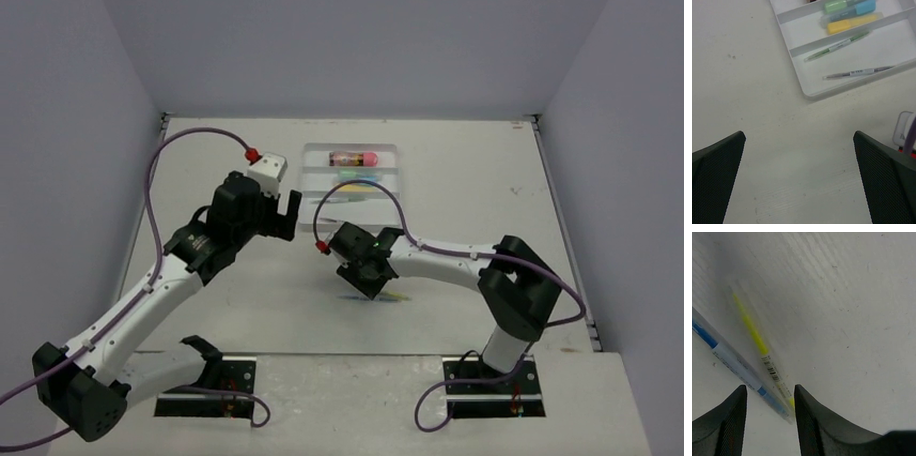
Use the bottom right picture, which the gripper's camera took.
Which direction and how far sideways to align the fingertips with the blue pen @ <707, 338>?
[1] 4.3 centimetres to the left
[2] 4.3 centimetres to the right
[1] 4.3 centimetres to the left

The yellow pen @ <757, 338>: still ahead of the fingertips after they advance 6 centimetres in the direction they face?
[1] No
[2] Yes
[1] No

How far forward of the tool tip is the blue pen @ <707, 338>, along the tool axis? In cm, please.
2.7 centimetres

